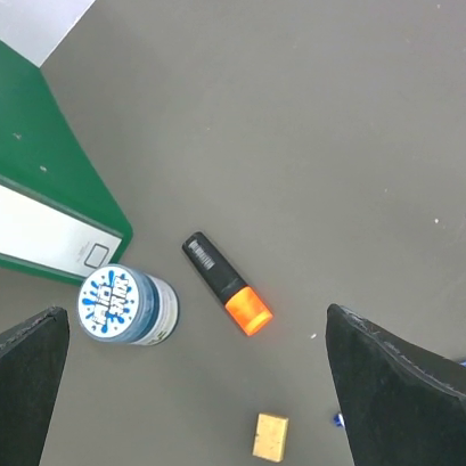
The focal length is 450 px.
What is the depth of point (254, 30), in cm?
44.6
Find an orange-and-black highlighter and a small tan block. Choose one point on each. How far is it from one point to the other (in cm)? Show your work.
Orange-and-black highlighter: at (245, 305), depth ≈ 37.2 cm
Small tan block: at (270, 436), depth ≈ 34.5 cm
Offset across the image ≈ 10.1 cm
Depth offset = 37.2 - 34.5 = 2.7 cm
Total distance = √(offset across the image² + depth offset²) = √(10.1² + 2.7²) = 10.5 cm
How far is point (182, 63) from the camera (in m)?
0.474
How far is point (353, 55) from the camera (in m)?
0.396
